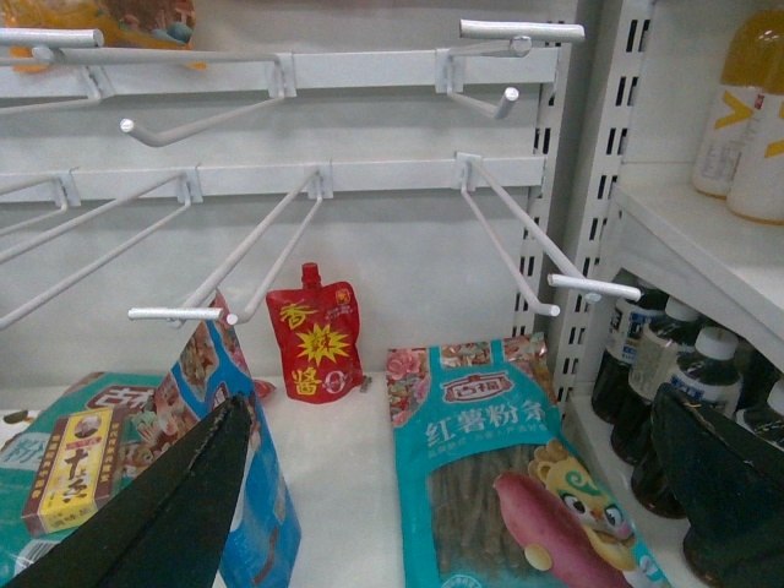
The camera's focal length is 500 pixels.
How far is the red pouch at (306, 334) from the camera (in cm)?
55.4
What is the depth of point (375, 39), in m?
0.444
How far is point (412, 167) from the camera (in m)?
0.484
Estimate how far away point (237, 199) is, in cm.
51.4
